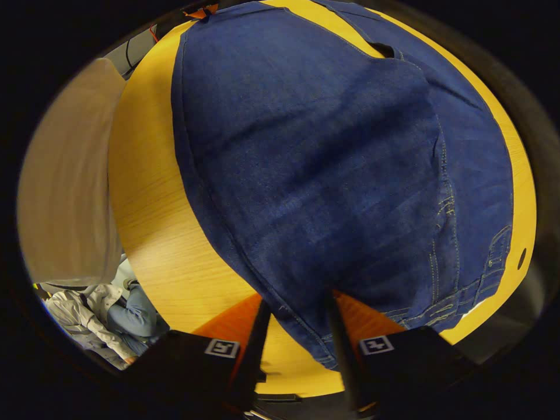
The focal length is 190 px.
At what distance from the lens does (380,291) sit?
115 mm

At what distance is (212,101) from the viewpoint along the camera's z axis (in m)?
0.118

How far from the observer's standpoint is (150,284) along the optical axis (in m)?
0.139

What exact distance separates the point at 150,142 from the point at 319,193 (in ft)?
0.508

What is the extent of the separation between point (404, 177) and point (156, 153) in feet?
0.647

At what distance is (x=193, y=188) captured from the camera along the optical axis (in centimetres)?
12.3

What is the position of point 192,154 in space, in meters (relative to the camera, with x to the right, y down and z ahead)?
(-0.066, -0.047, 0.124)

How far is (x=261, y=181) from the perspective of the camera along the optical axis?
0.393ft

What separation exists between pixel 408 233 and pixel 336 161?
7.9 centimetres

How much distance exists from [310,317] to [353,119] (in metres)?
0.169

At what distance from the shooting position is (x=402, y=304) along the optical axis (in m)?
0.112

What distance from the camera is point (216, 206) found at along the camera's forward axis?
12.4 cm

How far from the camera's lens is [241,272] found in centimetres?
12.2

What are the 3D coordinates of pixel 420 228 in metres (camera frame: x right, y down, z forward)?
(0.104, 0.015, 0.110)

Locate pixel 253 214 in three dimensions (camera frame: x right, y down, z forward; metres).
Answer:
(-0.017, 0.003, 0.122)

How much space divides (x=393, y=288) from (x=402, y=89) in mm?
185

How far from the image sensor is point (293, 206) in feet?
0.392

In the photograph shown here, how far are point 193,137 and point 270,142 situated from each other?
0.062 metres
